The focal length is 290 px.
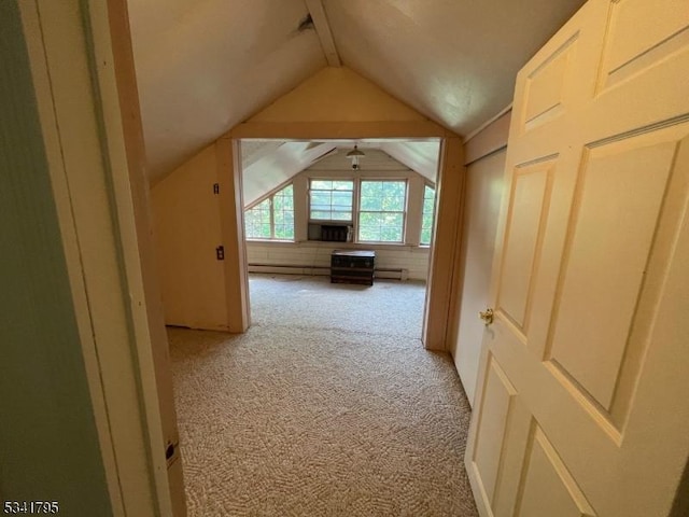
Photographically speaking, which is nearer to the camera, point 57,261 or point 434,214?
point 57,261

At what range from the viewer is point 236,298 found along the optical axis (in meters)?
2.84

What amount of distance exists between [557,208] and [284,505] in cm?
160

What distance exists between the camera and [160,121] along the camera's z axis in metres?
1.79

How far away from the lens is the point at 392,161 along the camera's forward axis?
5.02m

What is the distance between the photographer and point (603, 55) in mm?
662

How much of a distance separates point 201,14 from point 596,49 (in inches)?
57.5

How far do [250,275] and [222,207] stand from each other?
9.70 ft

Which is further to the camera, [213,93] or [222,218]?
[222,218]

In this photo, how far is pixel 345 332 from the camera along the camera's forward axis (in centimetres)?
302

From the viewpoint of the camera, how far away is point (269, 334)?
2928 mm

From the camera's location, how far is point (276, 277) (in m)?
5.33

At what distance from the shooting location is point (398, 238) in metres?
5.32

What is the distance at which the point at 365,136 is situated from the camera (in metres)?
2.30

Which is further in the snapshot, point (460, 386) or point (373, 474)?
point (460, 386)

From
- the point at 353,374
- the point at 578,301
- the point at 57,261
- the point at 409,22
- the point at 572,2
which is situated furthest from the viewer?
the point at 353,374

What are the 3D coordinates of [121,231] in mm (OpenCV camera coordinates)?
(-300, -37, 387)

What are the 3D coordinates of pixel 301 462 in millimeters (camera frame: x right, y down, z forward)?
(-222, 1065, 1503)

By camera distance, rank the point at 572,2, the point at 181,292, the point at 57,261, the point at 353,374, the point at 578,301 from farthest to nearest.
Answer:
the point at 181,292, the point at 353,374, the point at 572,2, the point at 578,301, the point at 57,261

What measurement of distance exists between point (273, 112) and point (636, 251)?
8.10 feet

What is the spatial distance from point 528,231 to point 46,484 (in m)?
1.24

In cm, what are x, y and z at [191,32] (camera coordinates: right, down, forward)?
(-70, -103, 131)

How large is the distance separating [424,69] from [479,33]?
0.49 meters
